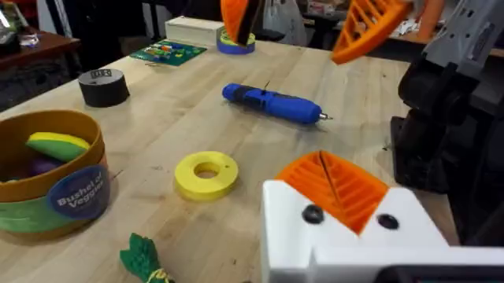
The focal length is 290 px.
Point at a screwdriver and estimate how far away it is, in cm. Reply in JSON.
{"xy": [271, 104], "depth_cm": 54.5}
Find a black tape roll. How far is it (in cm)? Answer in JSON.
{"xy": [103, 86], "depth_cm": 55.2}
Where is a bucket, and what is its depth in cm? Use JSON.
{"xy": [23, 187], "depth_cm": 26.2}
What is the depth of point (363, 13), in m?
0.20
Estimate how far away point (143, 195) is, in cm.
38.3
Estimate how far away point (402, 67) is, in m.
0.82
